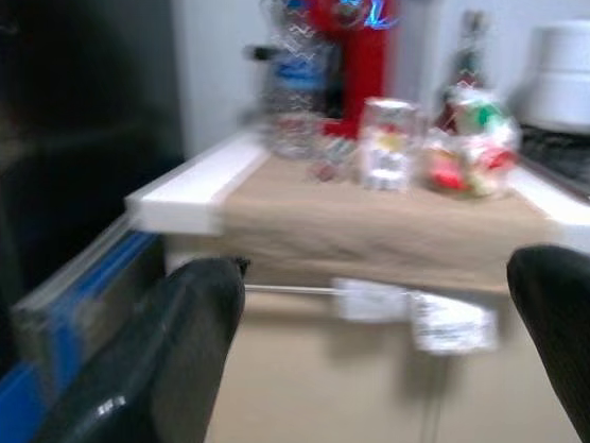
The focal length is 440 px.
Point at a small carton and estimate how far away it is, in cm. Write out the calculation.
Pixel: (385, 143)
Opposite edges: (380, 191), (395, 98)
Size in the image = sqrt((395 - 380)**2 + (191 - 98)**2) = 94 px
Actual size ~ 10.4 cm
Depth = focal length * actual size / size in the image = 440 * 10.4 / 94 = 48.7 cm
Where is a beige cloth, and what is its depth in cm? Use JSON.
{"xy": [370, 228], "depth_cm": 43.7}
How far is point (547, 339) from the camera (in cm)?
8.7
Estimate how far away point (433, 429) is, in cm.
55.9
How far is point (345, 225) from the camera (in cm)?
43.8
